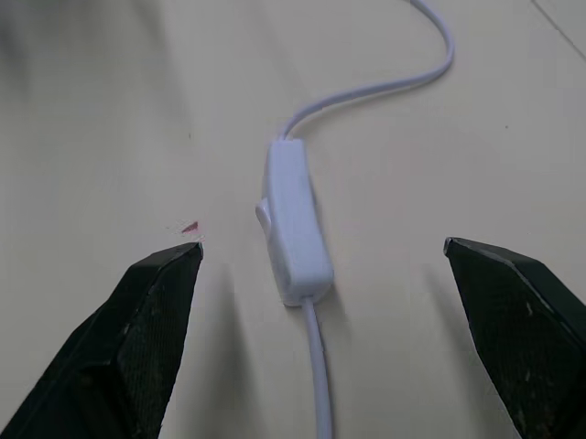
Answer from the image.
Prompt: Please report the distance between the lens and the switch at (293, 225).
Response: 0.123 meters.

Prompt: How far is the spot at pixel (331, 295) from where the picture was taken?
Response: 0.134 meters.

